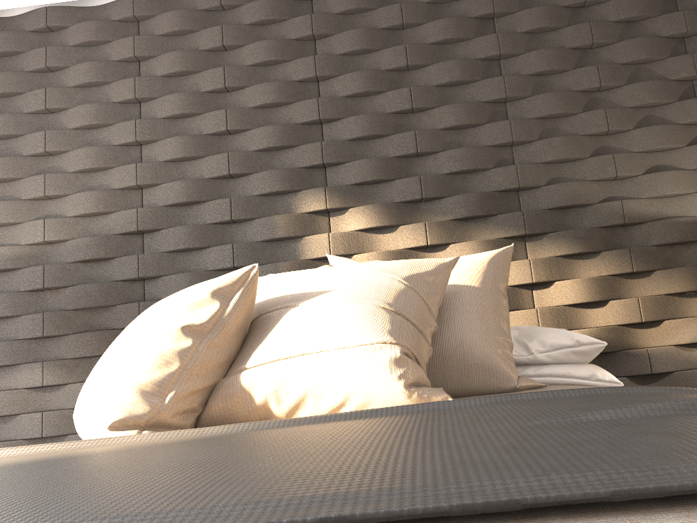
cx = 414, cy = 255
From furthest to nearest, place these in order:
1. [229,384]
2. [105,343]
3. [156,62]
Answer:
[156,62]
[105,343]
[229,384]

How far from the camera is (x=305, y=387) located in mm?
1314

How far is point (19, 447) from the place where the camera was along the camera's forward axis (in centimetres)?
104

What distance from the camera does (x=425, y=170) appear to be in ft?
8.31

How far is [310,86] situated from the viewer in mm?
2626

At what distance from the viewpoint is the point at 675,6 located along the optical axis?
2616mm

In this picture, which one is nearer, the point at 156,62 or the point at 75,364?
the point at 75,364

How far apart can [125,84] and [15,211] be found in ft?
2.34

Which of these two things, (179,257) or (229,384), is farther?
(179,257)

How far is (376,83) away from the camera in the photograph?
101 inches

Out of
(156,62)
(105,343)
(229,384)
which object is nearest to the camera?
(229,384)

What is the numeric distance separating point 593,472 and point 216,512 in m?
0.30

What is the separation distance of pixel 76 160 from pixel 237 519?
8.46 feet

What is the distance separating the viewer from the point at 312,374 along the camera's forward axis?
1313 mm

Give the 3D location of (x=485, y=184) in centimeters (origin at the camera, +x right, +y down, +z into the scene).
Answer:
(30, -30, 250)

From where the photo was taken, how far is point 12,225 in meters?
2.57

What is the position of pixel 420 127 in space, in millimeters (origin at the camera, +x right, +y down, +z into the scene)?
(29, -551, 2568)

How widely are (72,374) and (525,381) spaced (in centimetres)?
187

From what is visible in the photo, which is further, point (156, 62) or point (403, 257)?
point (156, 62)

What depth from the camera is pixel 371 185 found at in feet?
8.29

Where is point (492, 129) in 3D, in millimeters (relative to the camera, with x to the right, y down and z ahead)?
(329, -532, 2521)

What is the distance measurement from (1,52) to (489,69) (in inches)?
85.9

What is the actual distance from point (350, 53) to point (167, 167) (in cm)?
94
